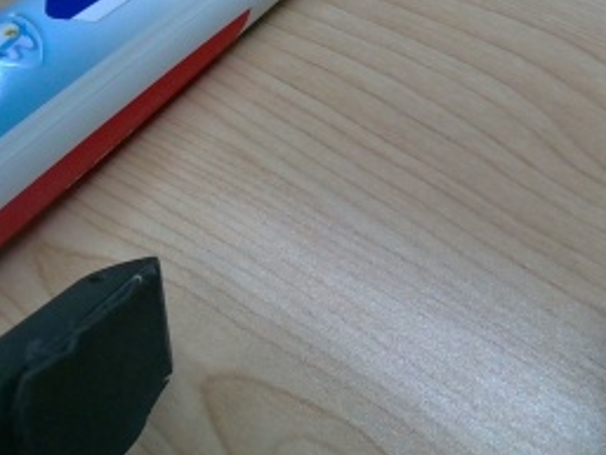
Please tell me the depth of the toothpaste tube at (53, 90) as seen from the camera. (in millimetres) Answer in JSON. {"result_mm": 122}
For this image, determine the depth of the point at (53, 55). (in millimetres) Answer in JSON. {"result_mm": 123}
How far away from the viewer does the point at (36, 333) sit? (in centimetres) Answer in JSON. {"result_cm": 6.7}
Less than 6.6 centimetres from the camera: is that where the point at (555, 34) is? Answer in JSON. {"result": false}
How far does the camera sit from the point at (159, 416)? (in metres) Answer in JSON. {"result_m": 0.106}
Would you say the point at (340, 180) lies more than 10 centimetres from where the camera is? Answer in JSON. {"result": true}
